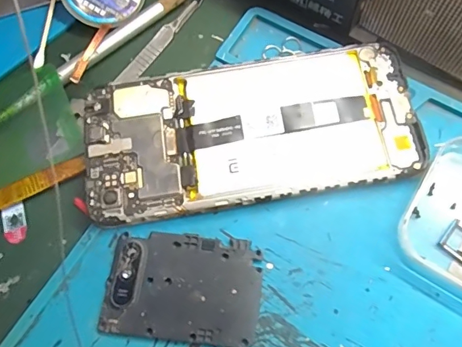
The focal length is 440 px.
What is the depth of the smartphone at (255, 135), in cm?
21.9
